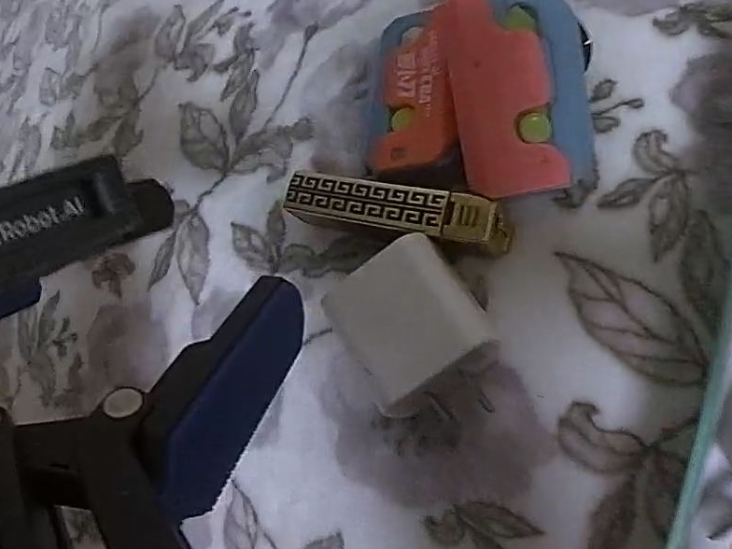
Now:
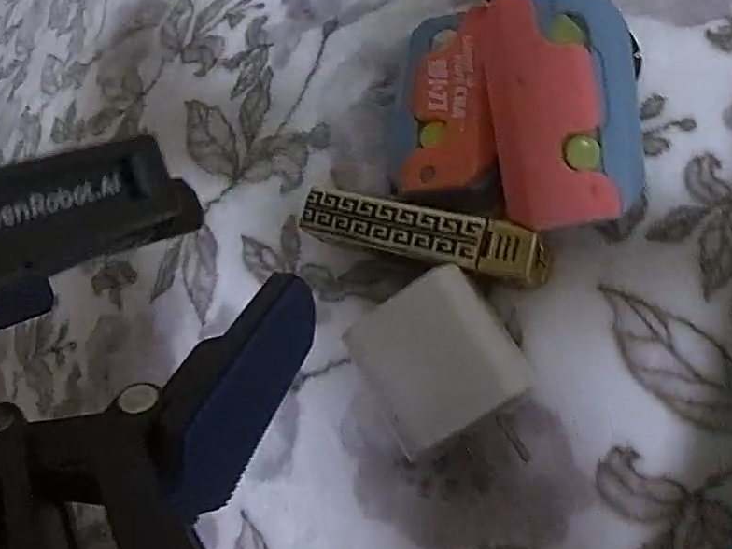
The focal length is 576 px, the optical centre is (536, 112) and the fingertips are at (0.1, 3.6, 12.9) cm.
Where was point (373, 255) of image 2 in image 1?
[350, 231]
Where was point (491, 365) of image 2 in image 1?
[455, 322]
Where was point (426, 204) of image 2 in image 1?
[396, 181]
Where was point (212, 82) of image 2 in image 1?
[203, 86]
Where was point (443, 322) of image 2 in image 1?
[411, 285]
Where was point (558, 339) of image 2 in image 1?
[519, 301]
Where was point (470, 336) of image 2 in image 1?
[436, 297]
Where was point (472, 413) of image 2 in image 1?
[439, 364]
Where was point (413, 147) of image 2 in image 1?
[384, 132]
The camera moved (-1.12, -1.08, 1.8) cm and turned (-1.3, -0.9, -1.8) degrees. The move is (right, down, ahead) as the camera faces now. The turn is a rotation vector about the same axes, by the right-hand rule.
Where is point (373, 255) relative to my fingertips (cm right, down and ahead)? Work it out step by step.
Same point in image 1: (350, 231)
Lens distortion: small
Corrected for the turn = (350, 231) rotated by (1.3, 0.9, 1.8) degrees = (357, 211)
Disparity in y = 211 − 255 = -44 px
Pixels from centre = 211 − 112 = 99 px
Depth = (focal length × move down − pixels from centre × move ahead) ÷ disparity = (576 × (-1.08) − 99 × 1.8) ÷ (-44) = (-622.08 − 178.2) ÷ (-44) = -800.28 ÷ (-44) = 18.2 cm
Right of the camera ≈ -5.4 cm
Down from the camera ≈ 4.7 cm
Offset = (right, down, depth) − fingertips = (-5.4, 4.7, 18.2) − (0.1, 3.6, 12.9) = (-5.5, 1.1, 5.3) cm
Between the fingers? no
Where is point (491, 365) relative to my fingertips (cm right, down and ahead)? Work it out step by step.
Same point in image 1: (455, 322)
Lens distortion: too large to triangulate
Depth by eye ≈ 13.9 cm
Right of the camera ≈ -1.2 cm
Down from the camera ≈ 6.6 cm
Offset = (right, down, depth) − fingertips = (-1.2, 6.6, 13.9) − (0.1, 3.6, 12.9) = (-1.3, 3.0, 1.0) cm
Between the fingers? no
